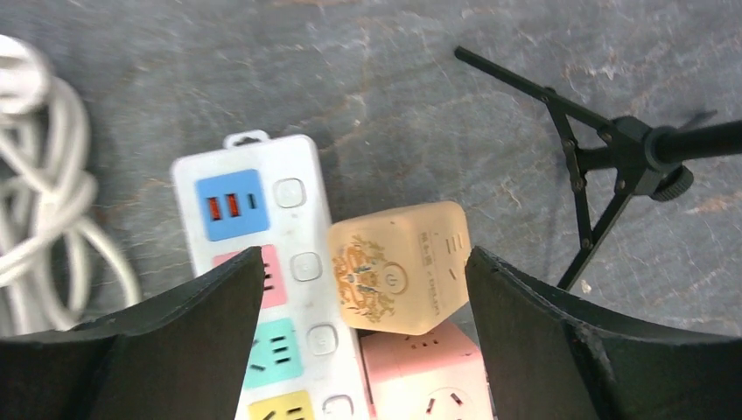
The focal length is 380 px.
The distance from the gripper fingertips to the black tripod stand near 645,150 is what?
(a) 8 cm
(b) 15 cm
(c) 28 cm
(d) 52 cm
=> b
